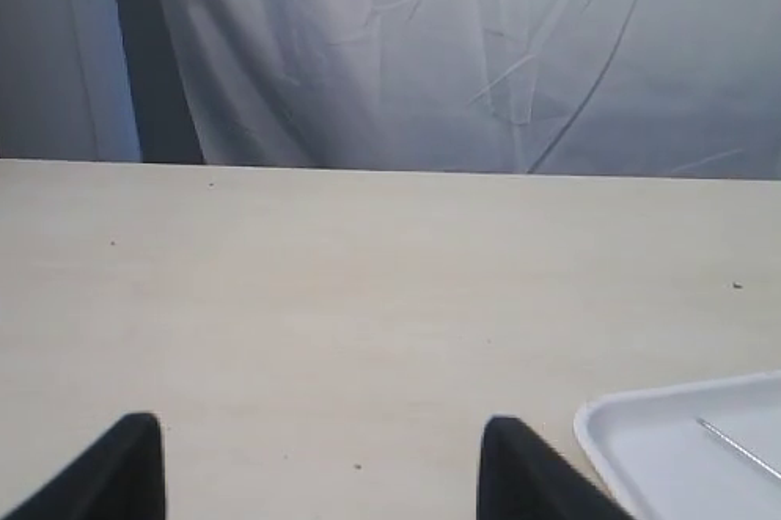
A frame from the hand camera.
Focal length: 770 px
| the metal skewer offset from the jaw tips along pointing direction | 22.0 cm |
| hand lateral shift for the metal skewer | 19.8 cm right |
